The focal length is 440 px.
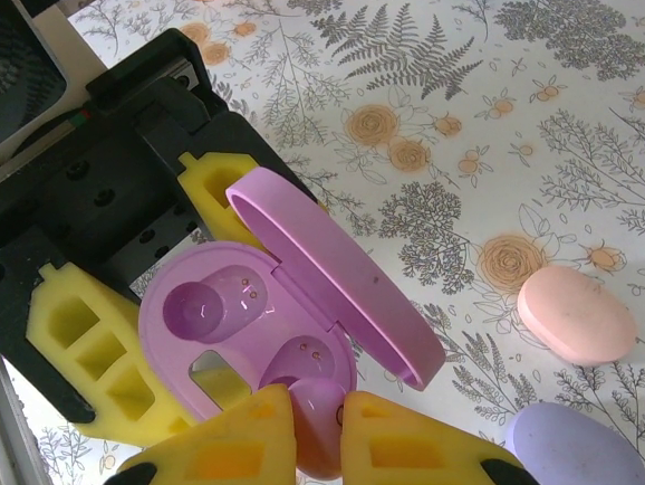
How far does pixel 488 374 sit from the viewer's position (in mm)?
252

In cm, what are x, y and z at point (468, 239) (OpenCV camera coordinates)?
(9.6, -0.2, 29.0)

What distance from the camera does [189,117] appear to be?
0.389 feet

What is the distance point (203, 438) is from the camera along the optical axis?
7.0cm

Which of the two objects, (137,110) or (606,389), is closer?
(137,110)

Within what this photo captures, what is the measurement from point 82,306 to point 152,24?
1.406ft

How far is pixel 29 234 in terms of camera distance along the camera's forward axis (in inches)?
4.24

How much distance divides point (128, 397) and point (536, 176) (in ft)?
0.948

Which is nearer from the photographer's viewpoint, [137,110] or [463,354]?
[137,110]

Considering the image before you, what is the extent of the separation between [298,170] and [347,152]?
0.131 ft

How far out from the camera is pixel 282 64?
0.387 metres

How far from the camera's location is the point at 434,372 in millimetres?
86

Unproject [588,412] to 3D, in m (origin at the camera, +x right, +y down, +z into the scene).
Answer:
(0.144, 0.092, 0.236)

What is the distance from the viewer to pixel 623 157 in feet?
0.980

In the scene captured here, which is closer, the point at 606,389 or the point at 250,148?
the point at 250,148

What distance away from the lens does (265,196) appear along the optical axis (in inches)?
3.36

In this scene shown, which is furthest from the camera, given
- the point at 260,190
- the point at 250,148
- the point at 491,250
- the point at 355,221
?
the point at 355,221

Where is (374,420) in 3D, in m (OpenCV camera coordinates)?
(0.009, 0.031, 0.075)

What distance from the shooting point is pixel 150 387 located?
0.106m

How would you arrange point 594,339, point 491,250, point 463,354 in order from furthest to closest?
point 491,250
point 463,354
point 594,339

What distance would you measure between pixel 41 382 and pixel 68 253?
1.39 inches

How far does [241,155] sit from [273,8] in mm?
367

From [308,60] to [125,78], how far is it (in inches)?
11.26
